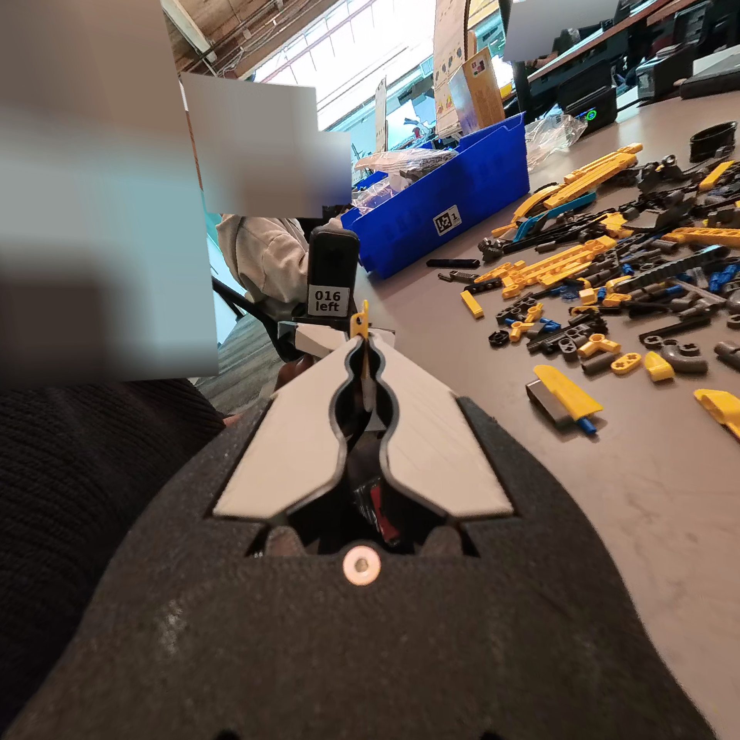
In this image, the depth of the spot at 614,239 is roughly 28 centimeters.
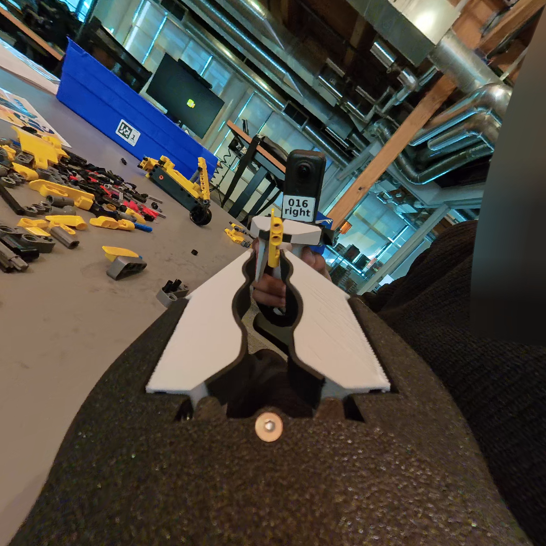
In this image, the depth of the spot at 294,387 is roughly 8 centimeters.
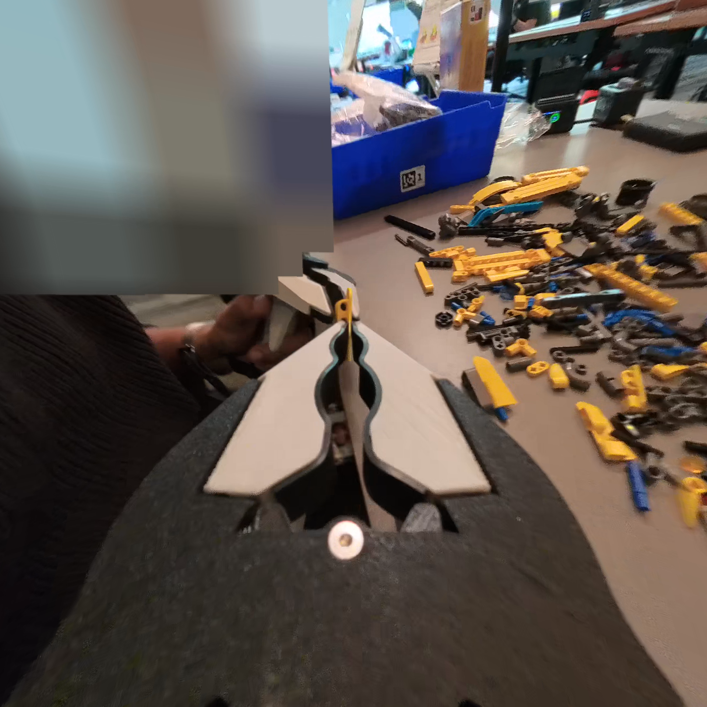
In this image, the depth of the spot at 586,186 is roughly 40 centimeters.
